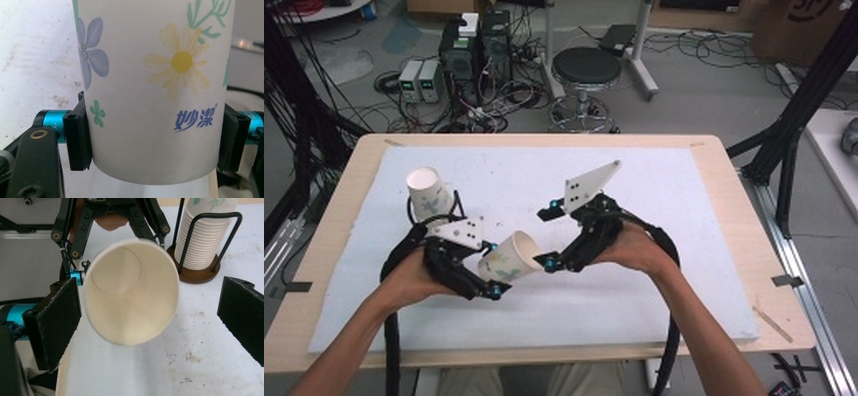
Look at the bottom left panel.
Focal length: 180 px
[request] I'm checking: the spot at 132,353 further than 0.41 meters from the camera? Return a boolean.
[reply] false
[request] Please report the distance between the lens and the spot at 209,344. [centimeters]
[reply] Estimated at 26.2 centimeters.
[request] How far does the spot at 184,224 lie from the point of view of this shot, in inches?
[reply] 11.0 inches or so.
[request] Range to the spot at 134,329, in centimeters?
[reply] Close to 14.0 centimeters.
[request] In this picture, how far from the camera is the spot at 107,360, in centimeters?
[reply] The depth is 25.2 centimeters.
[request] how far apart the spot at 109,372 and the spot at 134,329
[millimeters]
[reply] They're about 134 millimeters apart.
